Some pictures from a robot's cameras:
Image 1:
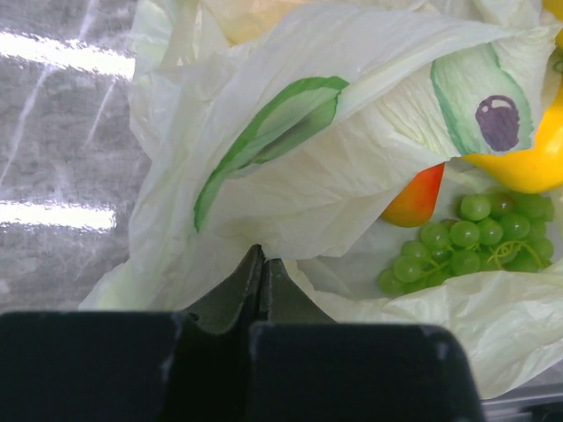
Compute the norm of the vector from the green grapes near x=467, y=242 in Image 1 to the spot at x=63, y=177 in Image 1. 25.1 cm.
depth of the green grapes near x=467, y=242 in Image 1 23.5 cm.
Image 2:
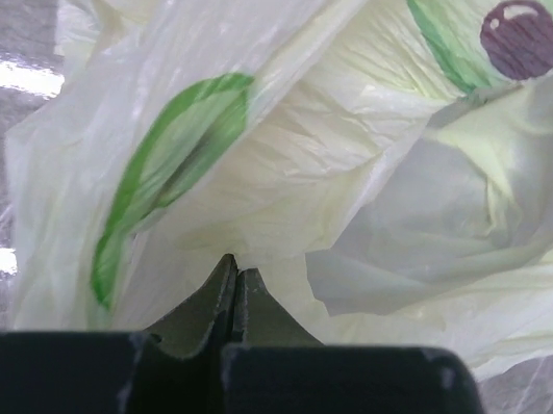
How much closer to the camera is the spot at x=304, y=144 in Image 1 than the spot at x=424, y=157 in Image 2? 10.5 cm.
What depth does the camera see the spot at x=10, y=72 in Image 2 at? 19.0 cm.
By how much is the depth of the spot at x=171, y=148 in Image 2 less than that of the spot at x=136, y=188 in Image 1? 2.8 cm.
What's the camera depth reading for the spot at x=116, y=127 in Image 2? 17.4 cm.
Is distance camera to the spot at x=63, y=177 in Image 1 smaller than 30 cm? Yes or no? Yes.
